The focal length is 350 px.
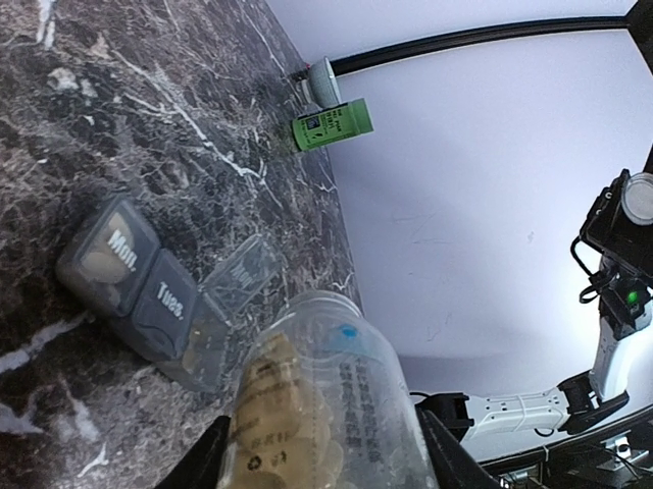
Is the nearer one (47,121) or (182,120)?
(47,121)

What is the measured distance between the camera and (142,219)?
122 millimetres

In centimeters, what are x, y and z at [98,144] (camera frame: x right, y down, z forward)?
(-9.6, -4.5, 12.9)

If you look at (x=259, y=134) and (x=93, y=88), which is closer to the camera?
(x=93, y=88)

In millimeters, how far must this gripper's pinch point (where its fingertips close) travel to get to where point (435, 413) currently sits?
460

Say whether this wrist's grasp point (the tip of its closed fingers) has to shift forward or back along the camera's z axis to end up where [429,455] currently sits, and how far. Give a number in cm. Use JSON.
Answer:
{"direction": "back", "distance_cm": 2.3}

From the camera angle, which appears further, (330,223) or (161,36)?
(330,223)

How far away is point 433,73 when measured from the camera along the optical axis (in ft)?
2.398

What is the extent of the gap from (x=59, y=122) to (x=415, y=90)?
78.0cm

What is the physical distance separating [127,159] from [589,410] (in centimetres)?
67.3

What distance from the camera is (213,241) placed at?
21.1 cm

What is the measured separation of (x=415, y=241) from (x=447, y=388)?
1.108 ft

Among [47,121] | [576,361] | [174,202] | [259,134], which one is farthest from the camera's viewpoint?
[576,361]

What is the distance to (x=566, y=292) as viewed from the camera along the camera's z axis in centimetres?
63.5

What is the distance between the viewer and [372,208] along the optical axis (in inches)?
29.87

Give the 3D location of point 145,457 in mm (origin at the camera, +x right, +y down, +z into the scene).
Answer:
(-69, 86, 112)

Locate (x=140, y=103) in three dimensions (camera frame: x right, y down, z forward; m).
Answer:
(-0.095, -0.077, 0.161)

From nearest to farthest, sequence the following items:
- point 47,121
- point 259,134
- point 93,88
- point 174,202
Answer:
point 47,121 < point 93,88 < point 174,202 < point 259,134

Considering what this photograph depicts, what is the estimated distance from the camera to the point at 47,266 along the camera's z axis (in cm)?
9.5

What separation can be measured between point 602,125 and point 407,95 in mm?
498

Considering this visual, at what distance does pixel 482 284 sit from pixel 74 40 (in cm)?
76.1

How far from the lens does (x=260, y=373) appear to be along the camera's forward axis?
0.084m

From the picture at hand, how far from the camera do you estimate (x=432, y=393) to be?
70.9 centimetres

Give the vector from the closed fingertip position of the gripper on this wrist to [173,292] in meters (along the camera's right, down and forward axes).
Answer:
(-0.059, -0.035, 0.038)

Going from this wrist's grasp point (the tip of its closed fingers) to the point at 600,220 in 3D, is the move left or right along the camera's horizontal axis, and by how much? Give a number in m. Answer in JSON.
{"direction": "right", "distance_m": 0.252}

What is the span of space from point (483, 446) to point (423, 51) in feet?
3.088

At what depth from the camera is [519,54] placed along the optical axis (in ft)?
2.210
